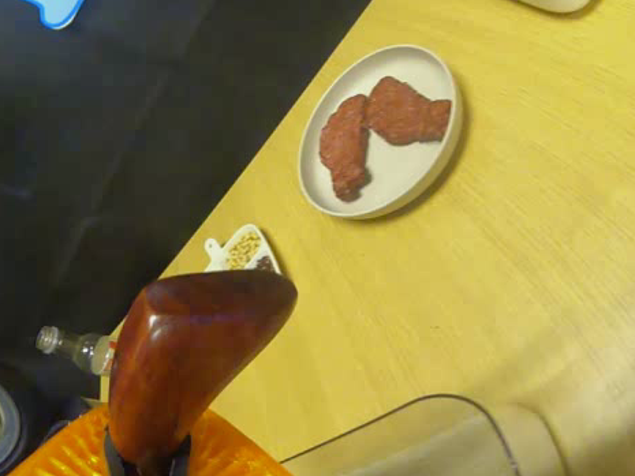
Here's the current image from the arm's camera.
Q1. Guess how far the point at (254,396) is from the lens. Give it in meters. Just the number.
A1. 0.456

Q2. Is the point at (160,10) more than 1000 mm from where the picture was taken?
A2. No

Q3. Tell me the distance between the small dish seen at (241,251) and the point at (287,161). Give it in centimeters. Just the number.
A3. 15.6

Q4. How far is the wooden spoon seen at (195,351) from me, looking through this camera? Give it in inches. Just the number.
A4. 3.2

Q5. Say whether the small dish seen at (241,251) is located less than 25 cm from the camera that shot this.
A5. No

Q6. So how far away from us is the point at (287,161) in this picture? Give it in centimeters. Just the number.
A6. 60.6

